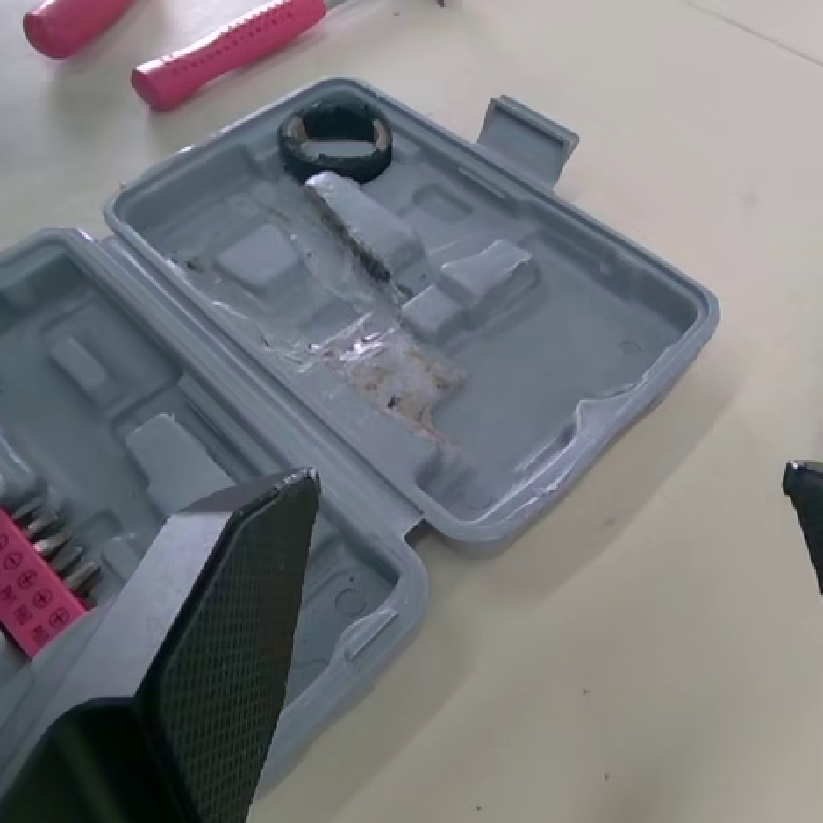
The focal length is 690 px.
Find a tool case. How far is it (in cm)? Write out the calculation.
Pixel: (213, 346)
Opposite edges: (86, 551), (529, 111)
Apparent span = √((529 - 86)² + (551 - 111)²) = 624 px
Actual span ≈ 20.6 cm
Depth = focal length · actual span / apparent span = 690 · 20.6 / 624 = 22.8 cm
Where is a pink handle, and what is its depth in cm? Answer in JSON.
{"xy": [165, 79], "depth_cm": 31.3}
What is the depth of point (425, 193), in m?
0.276
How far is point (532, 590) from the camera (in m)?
0.194
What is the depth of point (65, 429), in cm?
21.4
